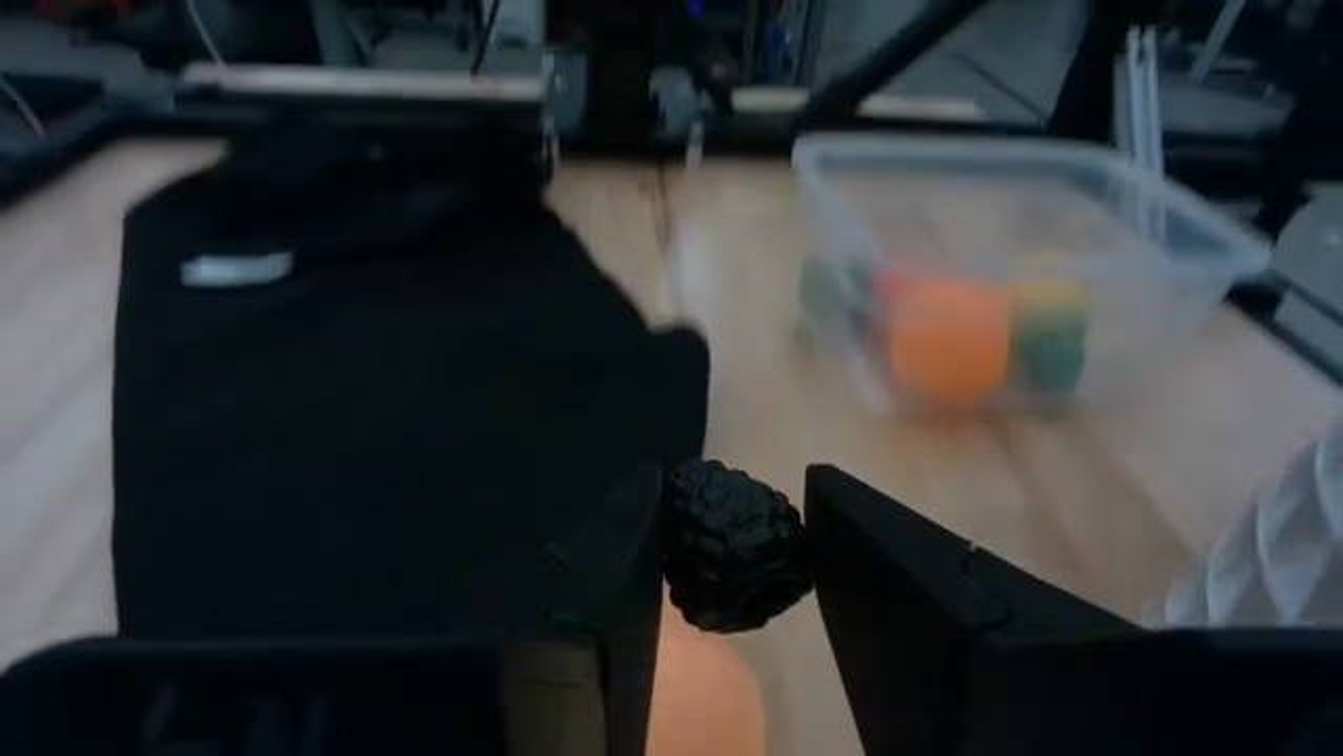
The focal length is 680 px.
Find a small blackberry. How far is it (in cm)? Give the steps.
Pixel: (735, 565)
Edge pixels: (737, 471), (737, 631)
Span in the image = 631 - 471 = 160 px
Real span ≈ 2.3 cm
Depth = focal length * real span / span in the image = 680 * 2.3 / 160 = 9.8 cm
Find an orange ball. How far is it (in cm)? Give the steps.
Pixel: (949, 334)
Edge pixels: (888, 343), (1010, 343)
Span in the image = 1010 - 888 = 122 px
Real span ≈ 5.0 cm
Depth = focal length * real span / span in the image = 680 * 5.0 / 122 = 27.9 cm
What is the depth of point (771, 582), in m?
0.096
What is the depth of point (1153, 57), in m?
0.490
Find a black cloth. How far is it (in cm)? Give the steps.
Pixel: (385, 410)
Edge pixels: (116, 383), (706, 383)
Span in the image = 706 - 116 = 590 px
Real span ≈ 24.9 cm
Depth = focal length * real span / span in the image = 680 * 24.9 / 590 = 28.7 cm
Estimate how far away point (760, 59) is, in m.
2.879
